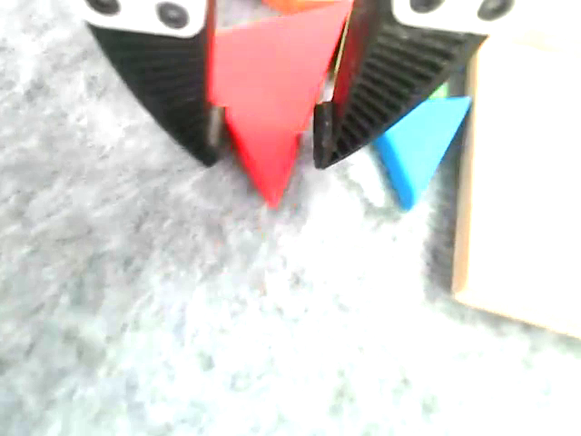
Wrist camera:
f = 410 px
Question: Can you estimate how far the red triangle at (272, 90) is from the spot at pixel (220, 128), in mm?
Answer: It comes to 22 mm.

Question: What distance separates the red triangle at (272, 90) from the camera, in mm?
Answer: Its depth is about 123 mm.

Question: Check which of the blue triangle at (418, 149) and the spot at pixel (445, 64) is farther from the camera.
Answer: I'd go with the blue triangle at (418, 149).

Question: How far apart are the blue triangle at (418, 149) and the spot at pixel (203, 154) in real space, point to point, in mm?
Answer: I'd say 61 mm.

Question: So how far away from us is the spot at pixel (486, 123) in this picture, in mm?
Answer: 124 mm, roughly.

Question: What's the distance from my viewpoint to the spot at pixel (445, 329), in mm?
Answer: Approximately 100 mm.

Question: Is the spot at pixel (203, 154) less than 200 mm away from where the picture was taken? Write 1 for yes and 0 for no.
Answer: 1

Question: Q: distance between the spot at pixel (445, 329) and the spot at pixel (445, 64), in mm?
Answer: About 61 mm apart.

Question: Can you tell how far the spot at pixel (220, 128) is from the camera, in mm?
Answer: Roughly 113 mm from the viewpoint.

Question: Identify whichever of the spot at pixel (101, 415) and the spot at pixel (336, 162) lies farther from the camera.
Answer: The spot at pixel (336, 162) is deeper.

